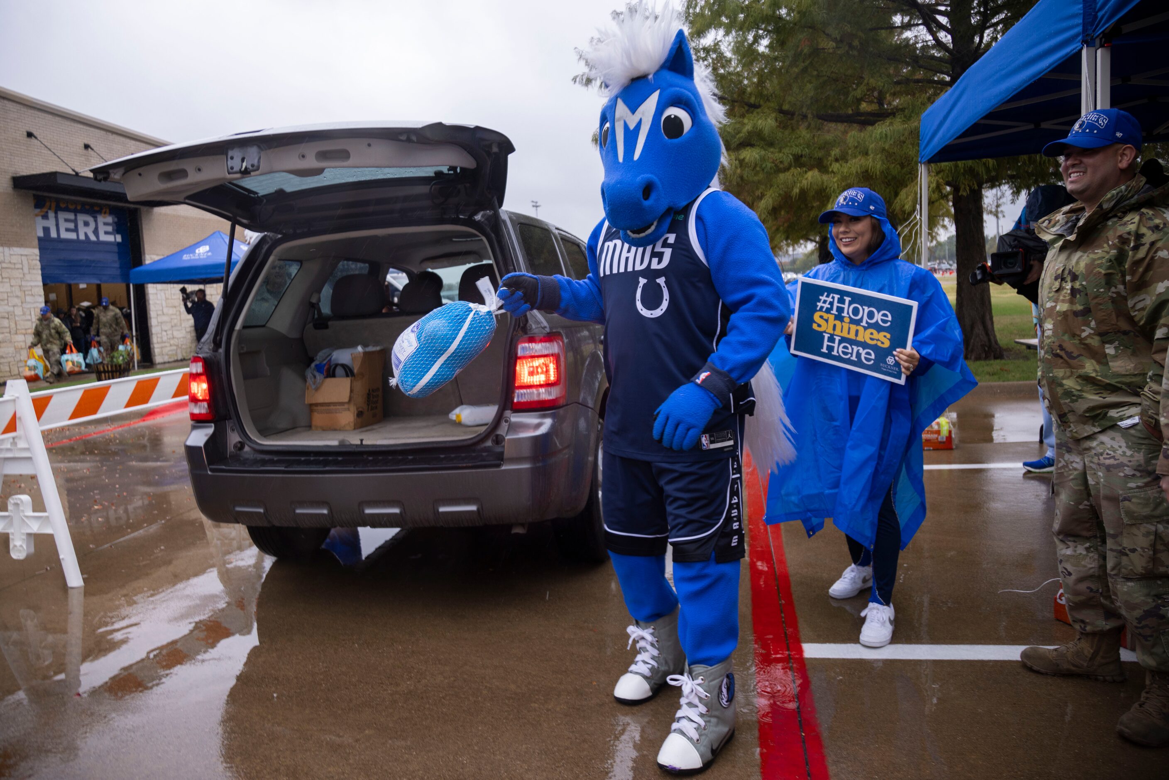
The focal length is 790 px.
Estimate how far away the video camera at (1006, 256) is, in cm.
301.2
